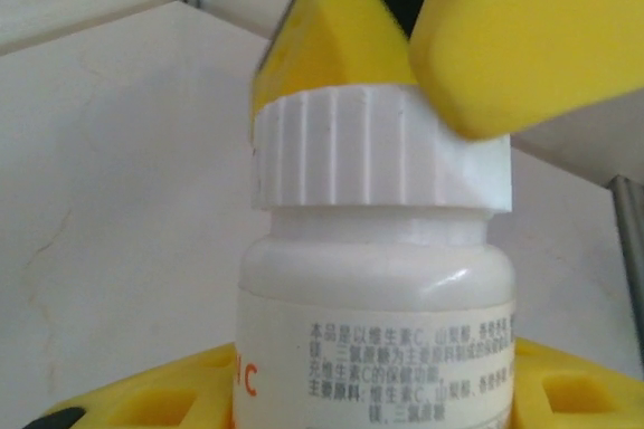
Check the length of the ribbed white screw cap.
37 mm

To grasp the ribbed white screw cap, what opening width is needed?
15 mm

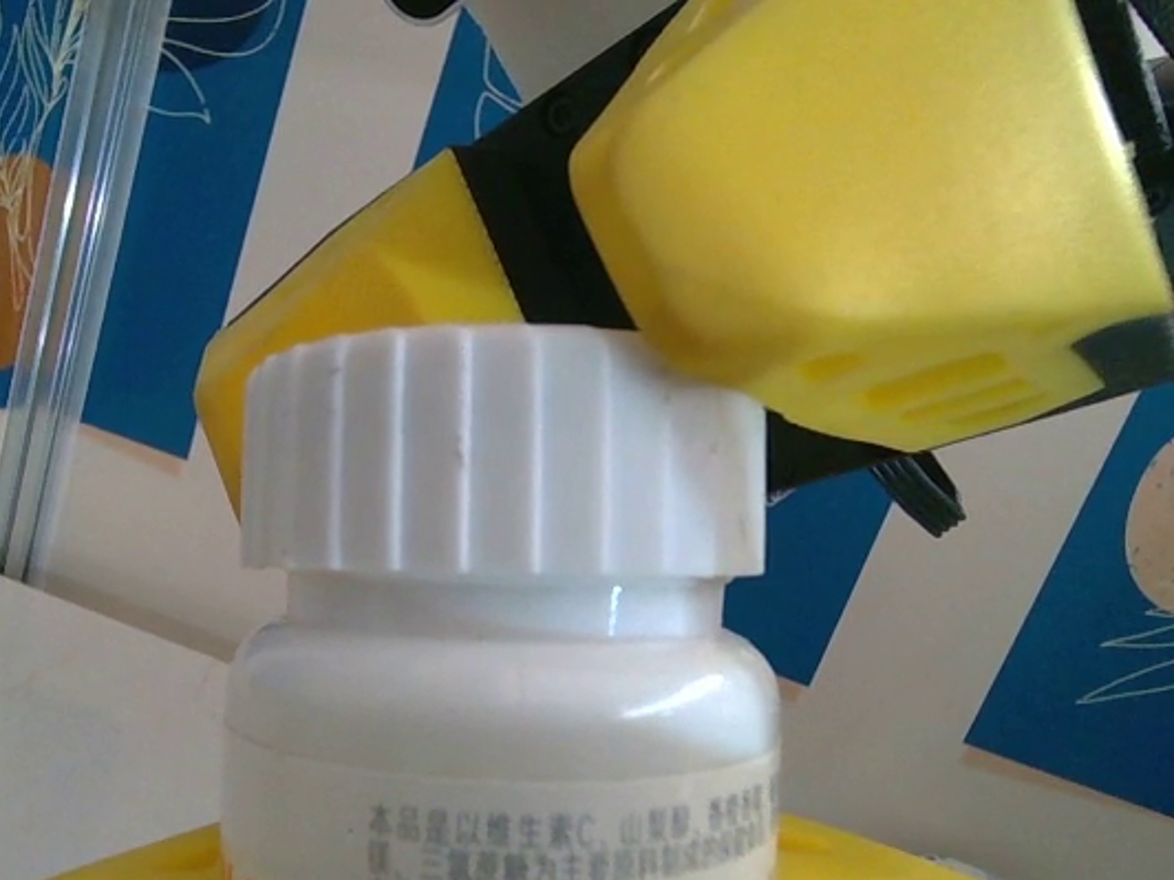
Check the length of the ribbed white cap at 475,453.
37 mm

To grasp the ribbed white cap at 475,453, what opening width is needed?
15 mm

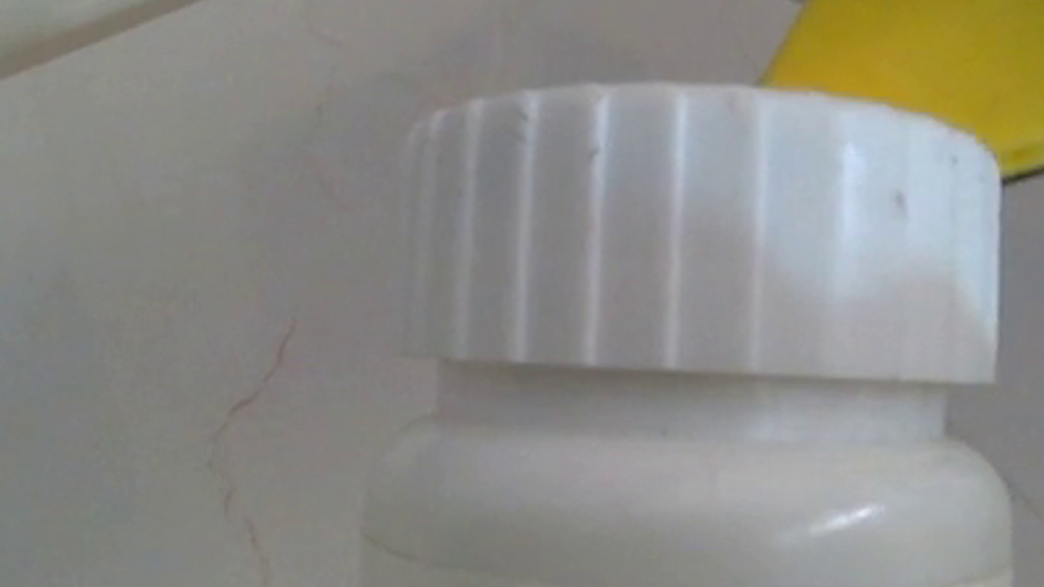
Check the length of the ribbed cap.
35 mm

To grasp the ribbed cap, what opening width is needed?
15 mm

